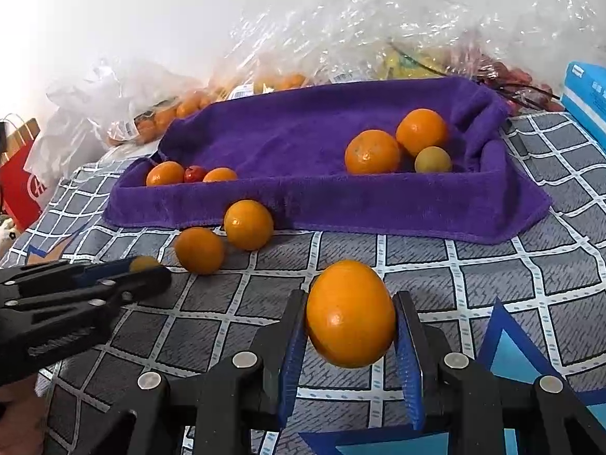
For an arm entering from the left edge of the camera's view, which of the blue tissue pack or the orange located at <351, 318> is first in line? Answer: the orange
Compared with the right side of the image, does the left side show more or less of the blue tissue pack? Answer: less
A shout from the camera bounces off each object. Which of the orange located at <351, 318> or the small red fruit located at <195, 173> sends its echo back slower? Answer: the small red fruit
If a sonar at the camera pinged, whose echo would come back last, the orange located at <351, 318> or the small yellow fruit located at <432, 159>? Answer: the small yellow fruit
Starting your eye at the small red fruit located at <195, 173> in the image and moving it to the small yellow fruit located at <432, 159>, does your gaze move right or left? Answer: right
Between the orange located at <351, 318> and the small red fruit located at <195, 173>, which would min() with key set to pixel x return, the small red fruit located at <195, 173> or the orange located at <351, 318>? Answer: the small red fruit
